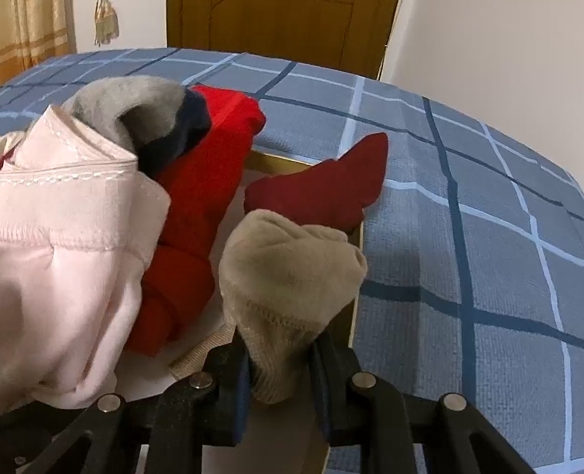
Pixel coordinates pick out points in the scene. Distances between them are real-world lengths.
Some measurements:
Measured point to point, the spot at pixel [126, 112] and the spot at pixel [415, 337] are 0.14m apart.
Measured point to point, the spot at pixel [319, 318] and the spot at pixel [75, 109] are 0.09m apart.
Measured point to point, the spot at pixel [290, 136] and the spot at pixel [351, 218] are 0.12m apart.
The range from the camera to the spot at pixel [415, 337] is 0.13m.
